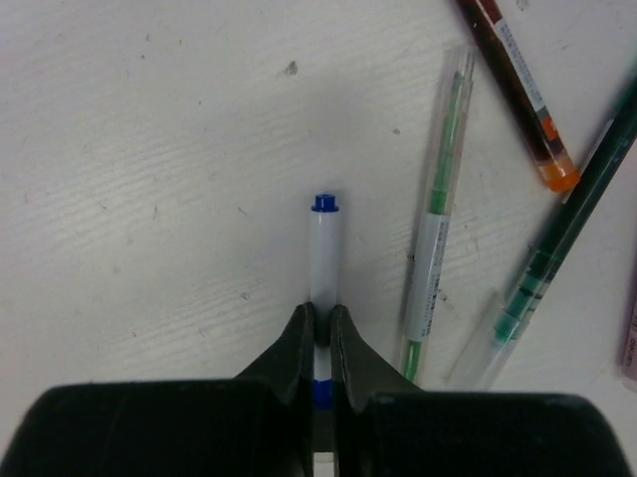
Prompt: Distance of pixel 525,377 from the lens? No need to be exact.
Response: It's about 158 mm away.

Prompt: I'm wondering how far pixel 177,241 is from pixel 525,377. No need to be exact.
Response: Straight line: 147 mm.

Prompt: what is distance of pixel 425,95 to the camera
No need to be exact.
Response: Depth: 129 mm.

Prompt: How far away does pixel 343,217 sit from the point where this was shot? No need to be exact.
Response: 141 mm.

Prompt: Estimate the camera's range to pixel 35,239. No need to be exact.
Response: 146 mm from the camera.

Prompt: depth from camera for pixel 177,241
No need to be exact.
Response: 145 mm or so.

Prompt: depth of pixel 582,85
No need to be exact.
Response: Looks like 127 mm.

Prompt: Report the depth value at pixel 387,219. No need to be exact.
Response: Its depth is about 141 mm.

